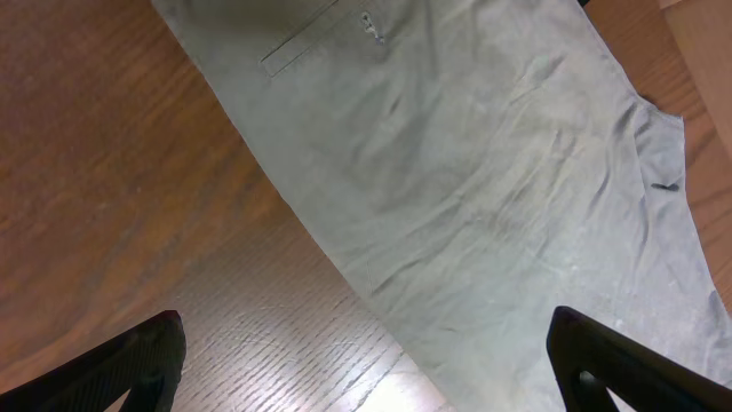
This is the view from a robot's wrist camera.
How far is the unfolded beige garment at (480, 195) displaced sideways from the gripper fingers? Measure in cm. Reply in plain English.

The left/right displacement of the unfolded beige garment at (480, 195) relative to the tool tip is 8.5 centimeters right.

In the approach direction, what's the distance between the fingertips and the unfolded beige garment at (480, 195)? Measure in cm. Reply in plain English.

Along the gripper's pointing direction, the unfolded beige garment at (480, 195) lies ahead of the fingertips by 17.6 centimeters.

